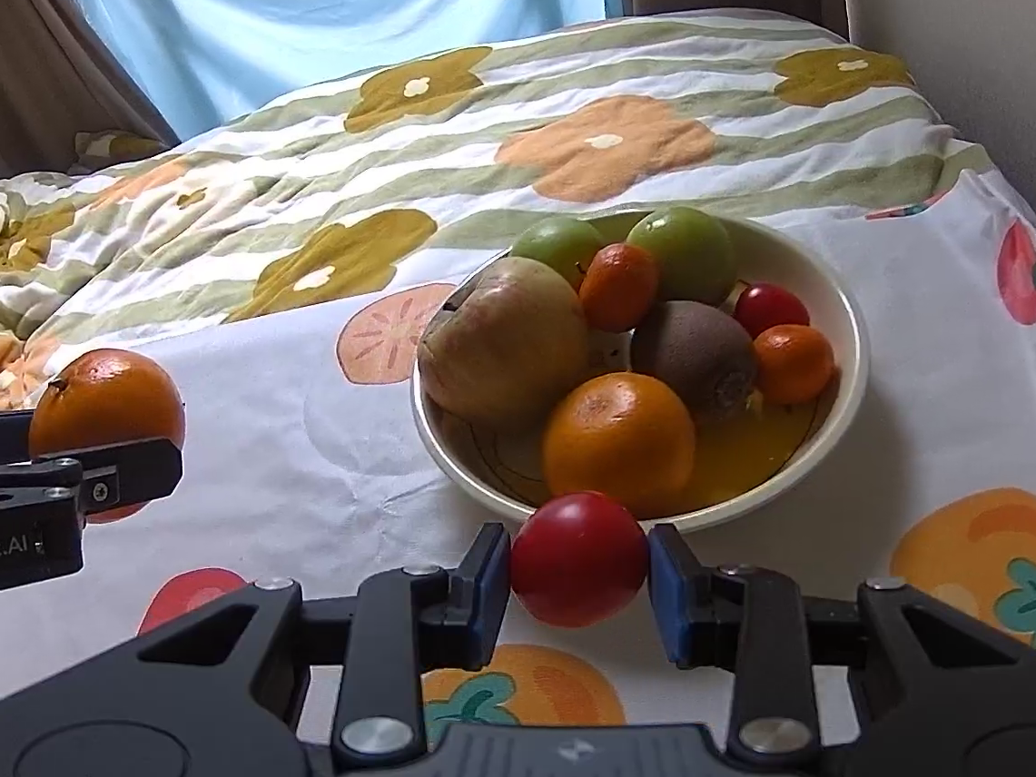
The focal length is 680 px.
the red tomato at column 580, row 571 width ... 3.0 cm
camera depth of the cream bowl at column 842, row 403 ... 24.9 cm
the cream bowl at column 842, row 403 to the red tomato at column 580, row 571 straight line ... 15.9 cm
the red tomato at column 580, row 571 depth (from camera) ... 13.2 cm
